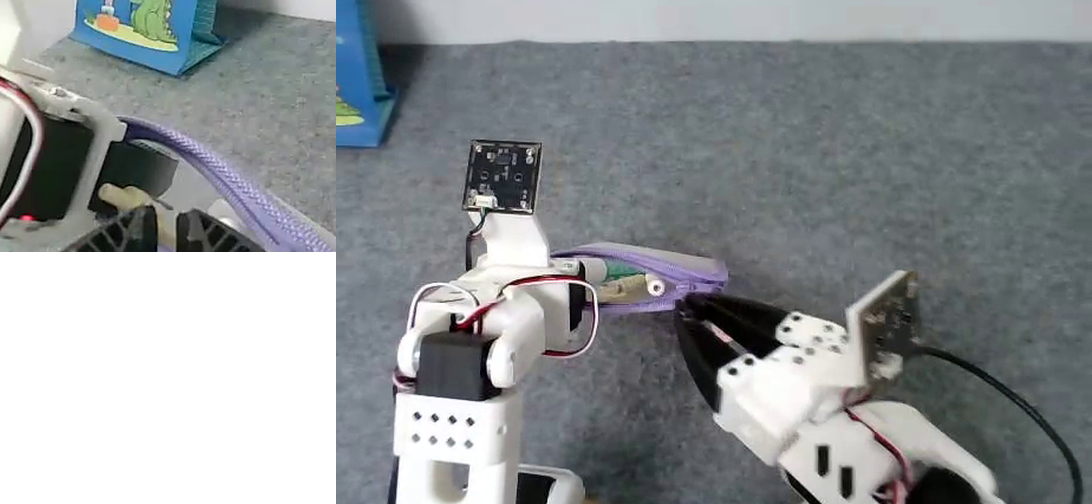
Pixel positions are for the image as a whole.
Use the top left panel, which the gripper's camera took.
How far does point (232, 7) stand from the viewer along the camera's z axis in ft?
2.252

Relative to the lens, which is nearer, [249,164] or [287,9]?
[249,164]

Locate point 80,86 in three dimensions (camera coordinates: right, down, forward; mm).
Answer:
(-97, -44, 643)

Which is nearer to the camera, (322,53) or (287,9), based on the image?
(322,53)

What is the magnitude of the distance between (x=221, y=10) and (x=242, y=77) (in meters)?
0.160

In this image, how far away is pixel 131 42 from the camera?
63.1 cm

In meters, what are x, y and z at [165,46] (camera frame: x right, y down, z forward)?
(-0.003, -0.084, 0.597)

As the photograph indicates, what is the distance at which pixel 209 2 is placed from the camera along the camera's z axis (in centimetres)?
57.7

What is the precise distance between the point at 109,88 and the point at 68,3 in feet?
1.179

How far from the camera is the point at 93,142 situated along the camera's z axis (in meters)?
0.223

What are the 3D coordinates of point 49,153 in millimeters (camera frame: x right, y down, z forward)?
(-43, 10, 214)

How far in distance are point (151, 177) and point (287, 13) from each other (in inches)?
17.30

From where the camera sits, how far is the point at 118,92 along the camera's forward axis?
24.06 inches

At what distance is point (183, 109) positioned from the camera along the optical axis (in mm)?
547

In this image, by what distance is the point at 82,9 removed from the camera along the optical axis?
68.7 cm

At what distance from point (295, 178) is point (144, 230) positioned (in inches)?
12.74

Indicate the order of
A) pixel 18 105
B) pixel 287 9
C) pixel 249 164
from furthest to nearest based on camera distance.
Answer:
pixel 287 9
pixel 249 164
pixel 18 105

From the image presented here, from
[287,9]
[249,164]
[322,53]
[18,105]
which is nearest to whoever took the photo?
[18,105]

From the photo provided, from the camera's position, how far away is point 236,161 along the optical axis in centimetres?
46.3

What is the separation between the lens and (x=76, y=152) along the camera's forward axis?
0.721ft

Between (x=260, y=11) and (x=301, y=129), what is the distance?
23.2 cm

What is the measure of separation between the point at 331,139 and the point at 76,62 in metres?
0.354

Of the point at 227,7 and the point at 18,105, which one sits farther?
the point at 227,7
